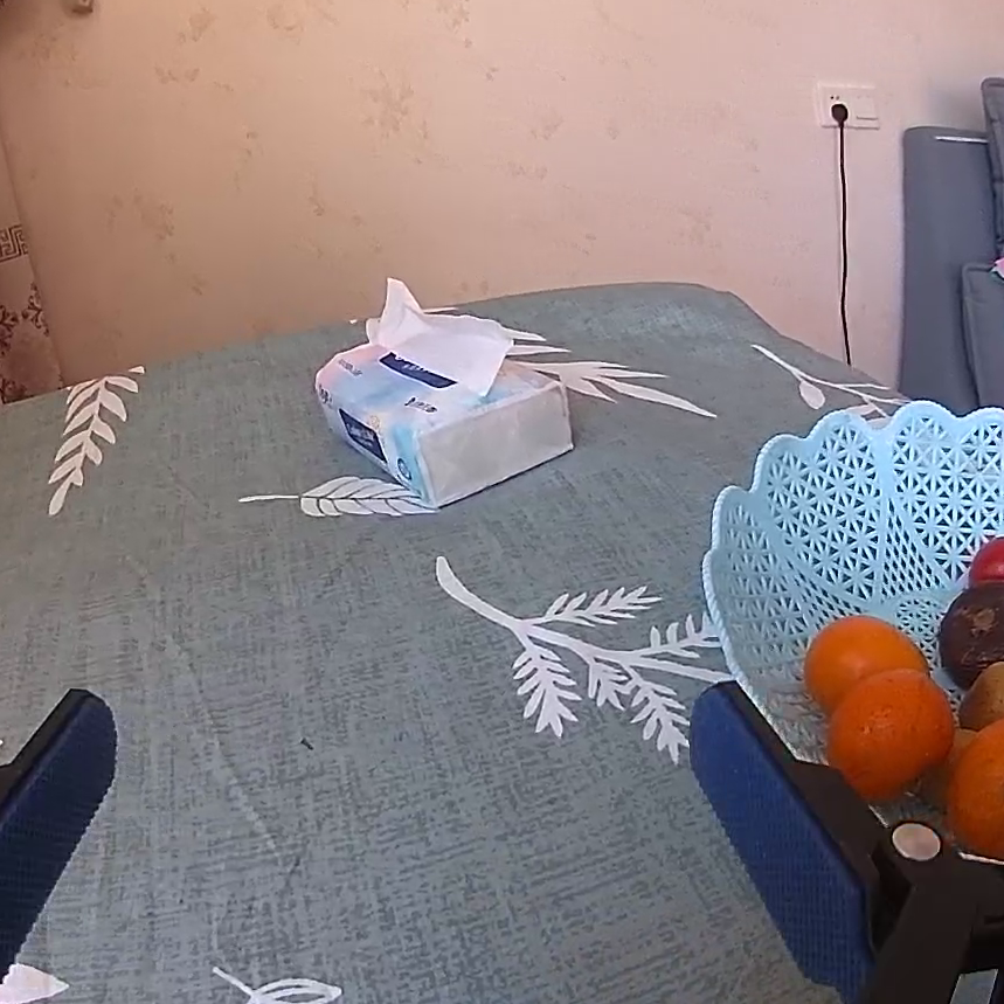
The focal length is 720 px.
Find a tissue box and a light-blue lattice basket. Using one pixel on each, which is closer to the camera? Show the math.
Tissue box: at (444, 441), depth ≈ 34.0 cm
Light-blue lattice basket: at (853, 514), depth ≈ 24.8 cm
Comparison: 24.8 < 34.0
Closer: light-blue lattice basket
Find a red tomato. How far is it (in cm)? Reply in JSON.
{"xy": [1003, 556], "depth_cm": 19.5}
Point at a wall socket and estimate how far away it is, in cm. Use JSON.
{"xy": [860, 98], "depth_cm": 107.4}
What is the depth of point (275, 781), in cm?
22.4
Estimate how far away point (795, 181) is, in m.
1.145
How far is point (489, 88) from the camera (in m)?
1.023
